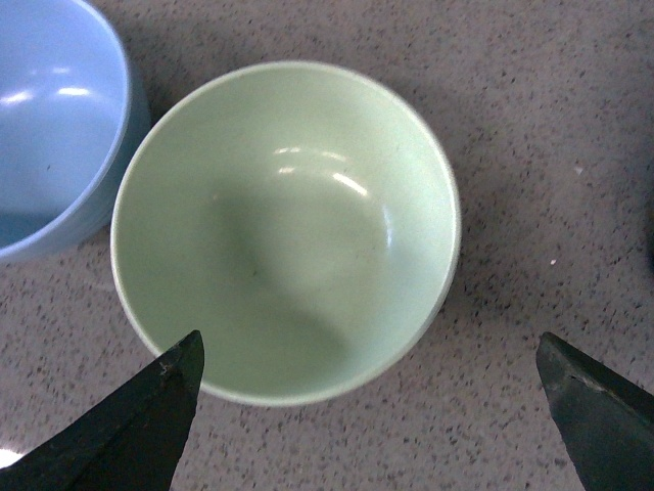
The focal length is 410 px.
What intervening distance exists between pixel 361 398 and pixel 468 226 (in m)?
0.098

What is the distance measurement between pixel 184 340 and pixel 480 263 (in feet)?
0.492

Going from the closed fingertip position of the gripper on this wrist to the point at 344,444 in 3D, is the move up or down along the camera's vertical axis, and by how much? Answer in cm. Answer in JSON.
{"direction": "down", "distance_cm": 6.7}

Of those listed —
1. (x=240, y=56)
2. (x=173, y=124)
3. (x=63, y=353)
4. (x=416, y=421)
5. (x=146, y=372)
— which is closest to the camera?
(x=146, y=372)

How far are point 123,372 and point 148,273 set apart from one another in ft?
0.236

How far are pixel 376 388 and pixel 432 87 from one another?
6.22 inches

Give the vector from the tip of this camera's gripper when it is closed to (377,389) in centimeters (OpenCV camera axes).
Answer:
(1.6, 4.2, 9.0)

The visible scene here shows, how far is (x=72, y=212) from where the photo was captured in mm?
159

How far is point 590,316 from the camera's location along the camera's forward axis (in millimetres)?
187

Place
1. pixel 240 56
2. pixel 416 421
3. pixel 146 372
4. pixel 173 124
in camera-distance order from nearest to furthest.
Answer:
pixel 146 372 < pixel 173 124 < pixel 416 421 < pixel 240 56

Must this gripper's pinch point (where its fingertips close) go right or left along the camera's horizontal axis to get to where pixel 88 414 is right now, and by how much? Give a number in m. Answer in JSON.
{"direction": "left", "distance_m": 0.049}

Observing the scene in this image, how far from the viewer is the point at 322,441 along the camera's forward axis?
0.618 ft

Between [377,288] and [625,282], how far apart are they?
11.6cm

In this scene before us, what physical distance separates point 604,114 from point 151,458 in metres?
0.242

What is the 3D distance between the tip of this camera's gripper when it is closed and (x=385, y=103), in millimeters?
99

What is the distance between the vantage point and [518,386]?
7.26 inches

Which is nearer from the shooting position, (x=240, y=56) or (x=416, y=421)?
(x=416, y=421)

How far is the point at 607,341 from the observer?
18.4cm

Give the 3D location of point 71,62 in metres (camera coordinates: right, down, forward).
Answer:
(-0.140, -0.103, 0.220)

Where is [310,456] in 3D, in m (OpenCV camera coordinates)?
(-0.008, 0.096, 0.188)

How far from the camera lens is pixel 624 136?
201 mm

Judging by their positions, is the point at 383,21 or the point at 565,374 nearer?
the point at 565,374

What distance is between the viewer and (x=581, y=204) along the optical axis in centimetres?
19.7

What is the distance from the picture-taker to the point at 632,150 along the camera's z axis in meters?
0.200

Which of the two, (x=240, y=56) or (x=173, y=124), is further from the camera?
(x=240, y=56)

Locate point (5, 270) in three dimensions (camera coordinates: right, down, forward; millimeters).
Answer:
(-176, 11, 221)

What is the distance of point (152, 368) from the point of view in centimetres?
8.3
